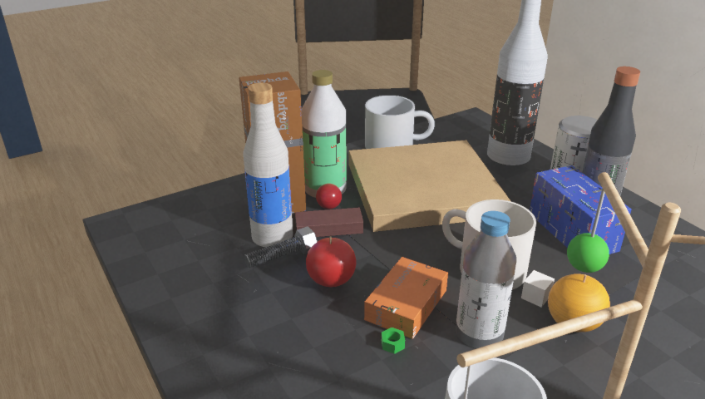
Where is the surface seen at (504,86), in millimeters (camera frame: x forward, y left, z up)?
(1058, -248, 184)

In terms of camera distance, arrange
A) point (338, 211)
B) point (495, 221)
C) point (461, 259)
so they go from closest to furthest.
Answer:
point (495, 221) < point (461, 259) < point (338, 211)

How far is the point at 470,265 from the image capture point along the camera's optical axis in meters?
0.704

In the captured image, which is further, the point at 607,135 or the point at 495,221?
the point at 607,135

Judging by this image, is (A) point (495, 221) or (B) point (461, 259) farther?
(B) point (461, 259)

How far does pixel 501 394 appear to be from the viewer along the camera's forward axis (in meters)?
0.538

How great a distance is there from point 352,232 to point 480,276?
11.14 inches

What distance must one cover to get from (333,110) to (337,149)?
0.062 metres

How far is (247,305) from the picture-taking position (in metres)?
0.820

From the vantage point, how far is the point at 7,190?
256.6 cm

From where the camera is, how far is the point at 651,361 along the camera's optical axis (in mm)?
740

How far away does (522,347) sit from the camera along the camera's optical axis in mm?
459

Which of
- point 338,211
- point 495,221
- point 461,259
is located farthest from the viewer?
point 338,211

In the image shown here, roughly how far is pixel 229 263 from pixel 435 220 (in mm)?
305

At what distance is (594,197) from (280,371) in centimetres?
48.8

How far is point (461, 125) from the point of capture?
1.253 metres

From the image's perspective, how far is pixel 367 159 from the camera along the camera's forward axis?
3.539 ft

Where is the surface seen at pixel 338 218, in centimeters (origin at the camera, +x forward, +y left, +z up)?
(94.6, 2.0, -2.7)

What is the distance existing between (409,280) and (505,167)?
392 mm

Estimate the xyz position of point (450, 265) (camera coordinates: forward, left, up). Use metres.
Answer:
(0.885, -0.133, -0.090)

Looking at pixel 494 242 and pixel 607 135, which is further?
pixel 607 135

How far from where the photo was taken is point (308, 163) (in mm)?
1008

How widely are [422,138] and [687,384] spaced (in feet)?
1.973
